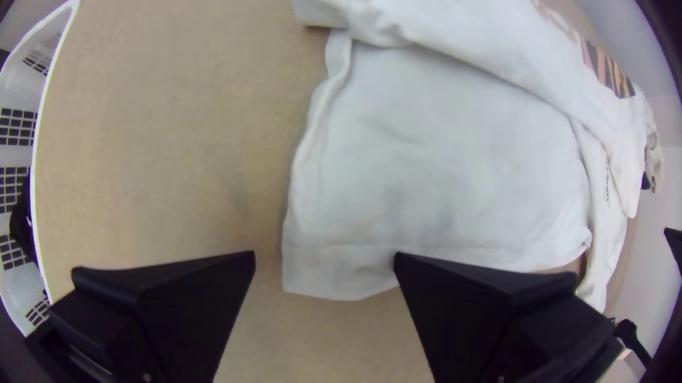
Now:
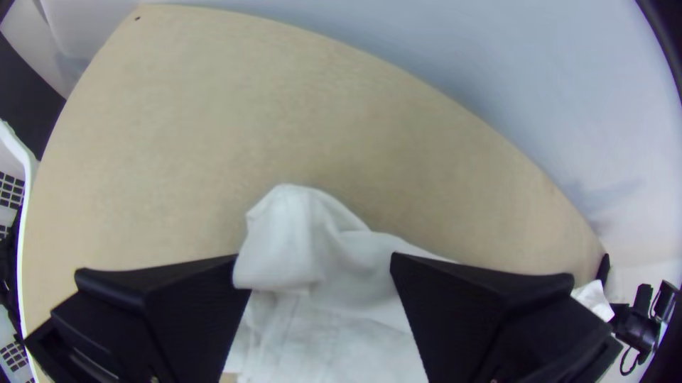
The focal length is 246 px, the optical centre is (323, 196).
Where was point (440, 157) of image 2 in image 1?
out of view
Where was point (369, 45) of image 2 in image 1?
out of view
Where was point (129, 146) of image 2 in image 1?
out of view
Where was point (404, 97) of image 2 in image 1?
out of view
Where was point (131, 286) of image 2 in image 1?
on the gripper
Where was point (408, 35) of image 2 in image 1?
out of view
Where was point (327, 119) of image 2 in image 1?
out of view
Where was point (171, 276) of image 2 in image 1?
on the gripper
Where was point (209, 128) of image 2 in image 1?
out of view
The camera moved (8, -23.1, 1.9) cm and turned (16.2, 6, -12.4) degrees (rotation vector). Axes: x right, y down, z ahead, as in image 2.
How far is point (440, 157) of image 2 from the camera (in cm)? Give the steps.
Same point in image 1: out of view, so can't triangulate
Estimated depth ≈ 19.7 cm
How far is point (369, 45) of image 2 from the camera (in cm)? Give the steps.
Same point in image 1: out of view, so can't triangulate
Estimated depth ≈ 20.6 cm
